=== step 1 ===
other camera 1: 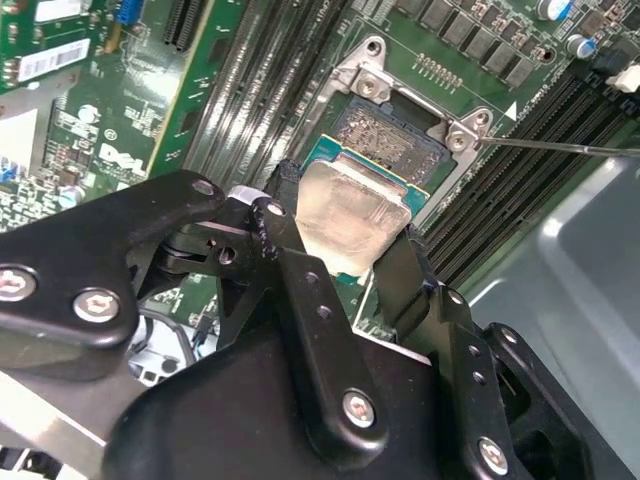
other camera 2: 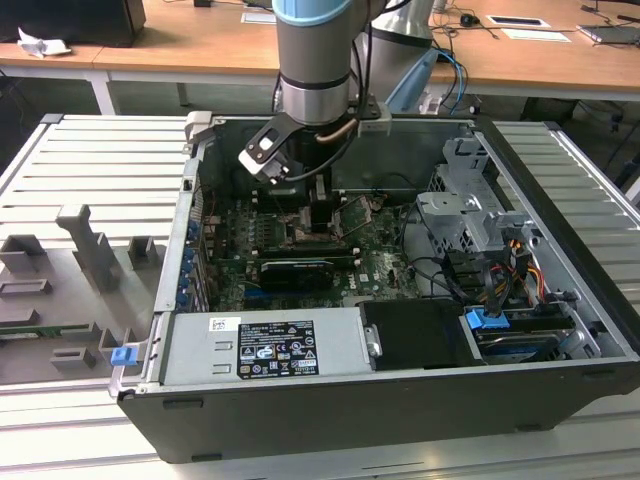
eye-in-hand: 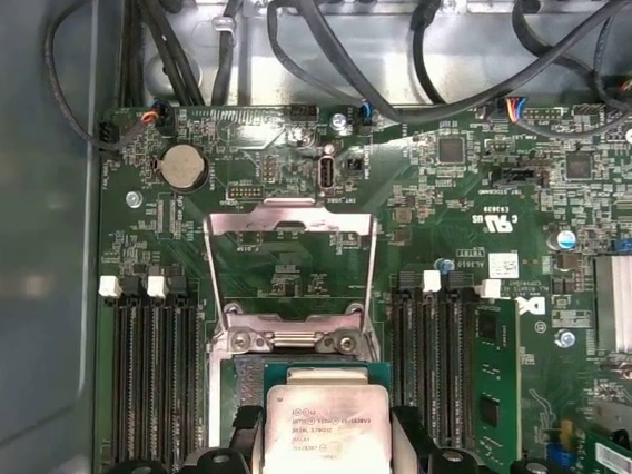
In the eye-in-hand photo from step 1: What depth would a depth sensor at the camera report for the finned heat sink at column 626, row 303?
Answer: 0.186 m.
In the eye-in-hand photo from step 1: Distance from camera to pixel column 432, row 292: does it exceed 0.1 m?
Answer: Yes.
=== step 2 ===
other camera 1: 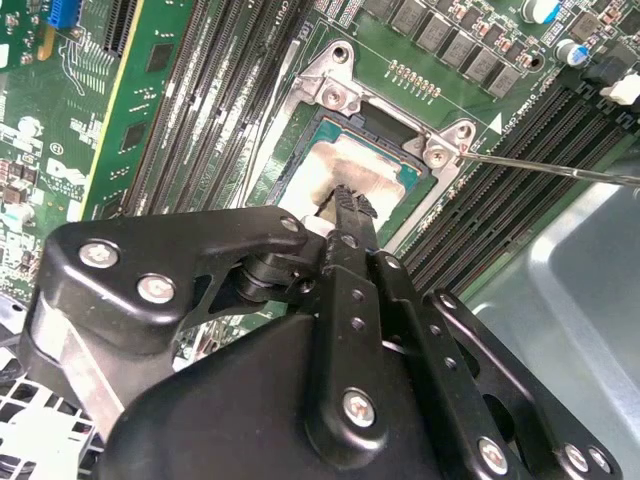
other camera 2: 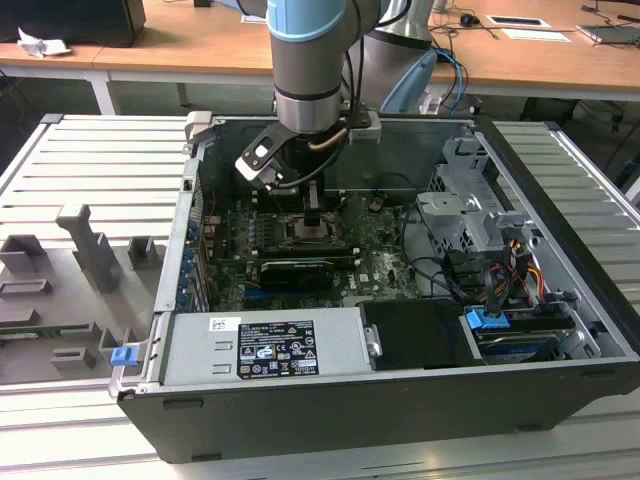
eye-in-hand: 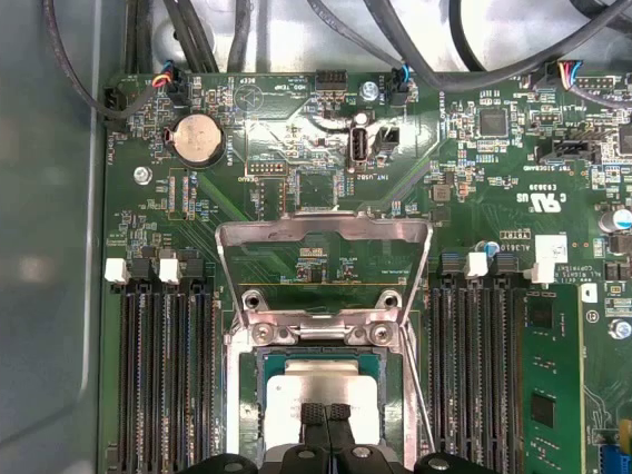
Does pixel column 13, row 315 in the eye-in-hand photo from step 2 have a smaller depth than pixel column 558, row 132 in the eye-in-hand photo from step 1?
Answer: Yes.
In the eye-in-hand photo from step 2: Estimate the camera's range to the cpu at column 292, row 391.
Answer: 0.167 m.
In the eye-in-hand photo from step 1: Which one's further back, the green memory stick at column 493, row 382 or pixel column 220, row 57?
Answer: Pixel column 220, row 57.
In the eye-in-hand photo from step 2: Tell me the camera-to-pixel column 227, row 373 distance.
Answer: 0.173 m.
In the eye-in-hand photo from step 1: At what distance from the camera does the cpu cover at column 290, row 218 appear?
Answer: 0.199 m.
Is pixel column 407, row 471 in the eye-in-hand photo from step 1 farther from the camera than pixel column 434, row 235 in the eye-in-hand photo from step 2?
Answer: No.
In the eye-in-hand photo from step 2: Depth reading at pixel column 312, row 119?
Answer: 0.186 m.
